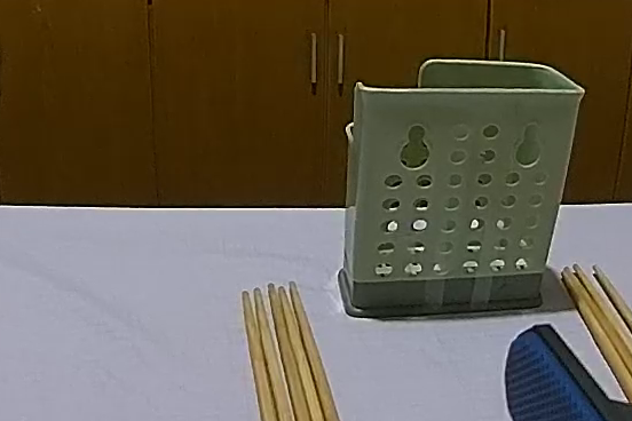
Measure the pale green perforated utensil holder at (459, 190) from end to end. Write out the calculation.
True size ~ 16.0 cm
Opposite edges: (451, 312), (469, 60)
Size in pixels = sqrt((469 - 451)**2 + (312 - 60)**2) = 253 px
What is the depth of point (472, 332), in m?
0.398
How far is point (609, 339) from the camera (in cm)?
36.9
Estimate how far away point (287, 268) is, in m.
0.484
